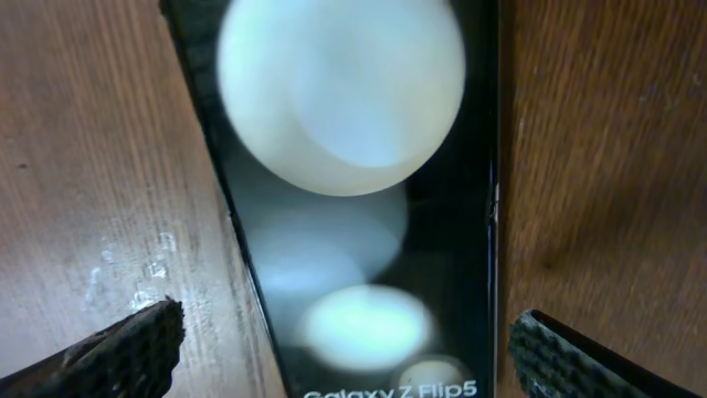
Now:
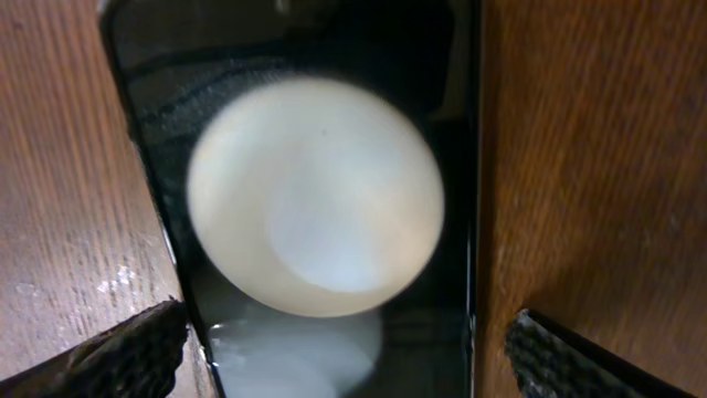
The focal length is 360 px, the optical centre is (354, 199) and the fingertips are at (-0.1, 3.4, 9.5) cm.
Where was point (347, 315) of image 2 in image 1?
[373, 192]
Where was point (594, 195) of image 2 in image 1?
[614, 57]
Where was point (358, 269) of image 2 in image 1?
[383, 141]
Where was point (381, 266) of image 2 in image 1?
[406, 137]
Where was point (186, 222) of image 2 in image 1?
[217, 102]
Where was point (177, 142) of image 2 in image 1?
[204, 13]
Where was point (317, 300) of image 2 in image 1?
[344, 176]
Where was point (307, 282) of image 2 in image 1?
[333, 157]
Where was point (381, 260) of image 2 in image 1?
[405, 130]
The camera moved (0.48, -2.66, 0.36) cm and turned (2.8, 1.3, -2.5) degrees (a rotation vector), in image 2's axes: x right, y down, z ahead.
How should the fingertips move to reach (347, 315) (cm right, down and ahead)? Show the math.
In image 1: (373, 192)
Lens distortion: small
Corrected for the turn = (373, 192) rotated by (-2.8, -1.3, 2.5) degrees = (365, 210)
Disparity in y = 210 - 315 = -105 px
Pixels from centre = 210 - 199 = 11 px
Depth = (focal length * move down - pixels from centre * move ahead) / disparity = (360 * (-2.66) - 11 * 0.36) / (-105) = (-957.6 - 3.96) / (-105) = -961.56 / (-105) = 9.2 cm
Right of the camera = (x - centre x) * depth / focal length = (347 - 354) * 9.2 / 360 = -0.2 cm
Down from the camera = (y - centre y) * depth / focal length = (315 - 199) * 9.2 / 360 = 3.0 cm
Offset = (right, down, depth) - fingertips = (-0.2, 3.0, 9.2) - (-0.1, 3.4, 9.5) = (-0.1, -0.4, -0.3) cm
Between the fingers? yes
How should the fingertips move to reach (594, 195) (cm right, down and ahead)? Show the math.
In image 1: (614, 57)
Lens distortion: small
Corrected for the turn = (614, 57) rotated by (-2.8, -1.3, 2.5) degrees = (603, 90)
Disparity in y = 90 - 195 = -105 px
Pixels from centre = 90 - 199 = -109 px
Depth = (focal length * move down - pixels from centre * move ahead) / disparity = (360 * (-2.66) - (-109) * 0.36) / (-105) = (-957.6 - (-39.24)) / (-105) = -918.36 / (-105) = 8.7 cm
Right of the camera = (x - centre x) * depth / focal length = (594 - 354) * 8.7 / 360 = 5.8 cm
Down from the camera = (y - centre y) * depth / focal length = (195 - 199) * 8.7 / 360 = -0.1 cm
Offset = (right, down, depth) - fingertips = (5.8, -0.1, 8.7) - (-0.1, 3.4, 9.5) = (5.9, -3.5, -0.8) cm
Between the fingers? no
